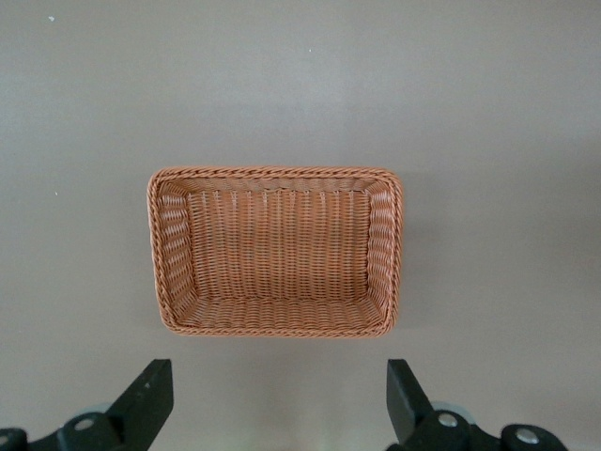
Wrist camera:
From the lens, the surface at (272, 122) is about 521mm away.
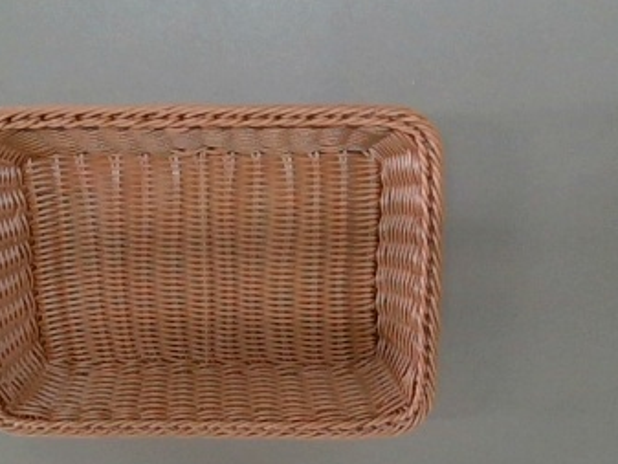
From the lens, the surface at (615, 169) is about 559mm away.
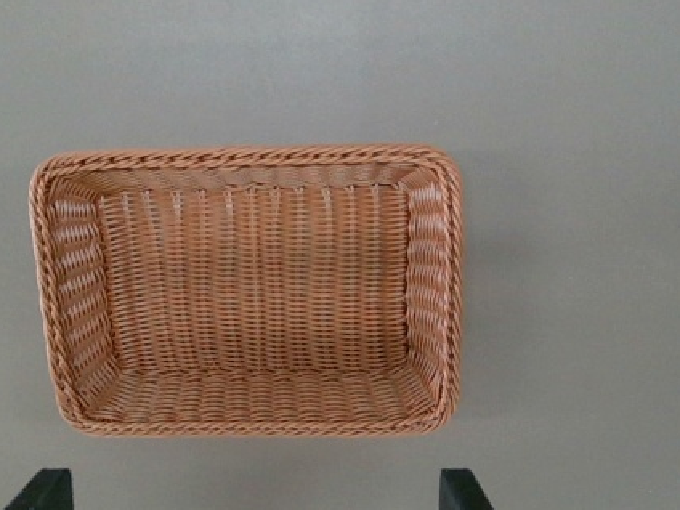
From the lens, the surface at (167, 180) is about 504mm away.
